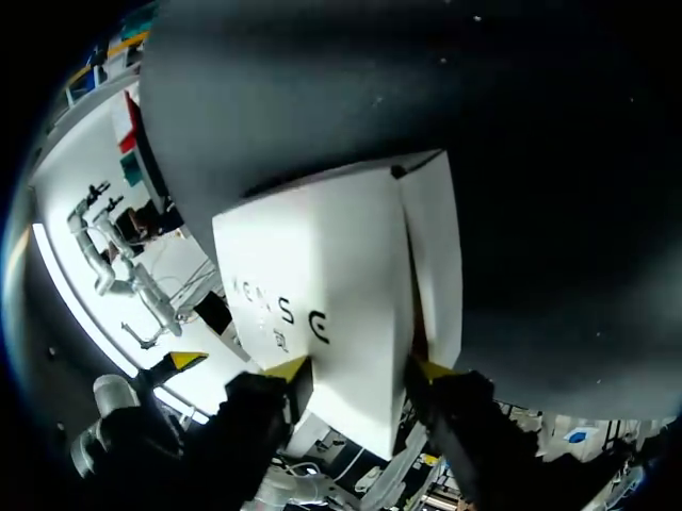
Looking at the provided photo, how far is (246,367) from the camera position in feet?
10.584

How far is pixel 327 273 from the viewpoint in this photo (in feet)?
0.289

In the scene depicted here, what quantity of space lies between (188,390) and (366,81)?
156.09 inches

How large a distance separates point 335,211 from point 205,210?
0.353 meters

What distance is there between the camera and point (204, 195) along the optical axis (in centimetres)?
26.6

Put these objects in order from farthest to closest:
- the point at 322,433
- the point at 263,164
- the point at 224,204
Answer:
the point at 322,433, the point at 224,204, the point at 263,164

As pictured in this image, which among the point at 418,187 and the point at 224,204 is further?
the point at 224,204

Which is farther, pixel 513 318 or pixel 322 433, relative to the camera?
pixel 322 433

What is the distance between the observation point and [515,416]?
136.1 cm

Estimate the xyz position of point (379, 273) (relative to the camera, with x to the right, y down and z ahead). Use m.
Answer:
(0.008, 0.000, 0.073)

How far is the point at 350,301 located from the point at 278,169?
0.359 ft

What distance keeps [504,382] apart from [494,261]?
0.425 ft

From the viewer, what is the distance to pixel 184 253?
2.326m

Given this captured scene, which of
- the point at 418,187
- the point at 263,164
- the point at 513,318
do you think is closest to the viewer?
the point at 418,187

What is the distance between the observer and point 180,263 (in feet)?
7.543

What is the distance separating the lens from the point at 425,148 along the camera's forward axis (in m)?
0.077

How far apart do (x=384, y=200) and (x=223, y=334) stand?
3.506 meters

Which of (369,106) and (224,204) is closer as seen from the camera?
(369,106)

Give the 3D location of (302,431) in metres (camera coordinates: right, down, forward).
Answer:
(-1.222, 3.568, 3.988)

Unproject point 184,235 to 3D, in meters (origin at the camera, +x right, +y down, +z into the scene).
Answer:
(-2.082, -0.452, 2.094)

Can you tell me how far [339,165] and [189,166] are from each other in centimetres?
29.6

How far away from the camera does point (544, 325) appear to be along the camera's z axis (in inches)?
3.54

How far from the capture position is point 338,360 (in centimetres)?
10.6
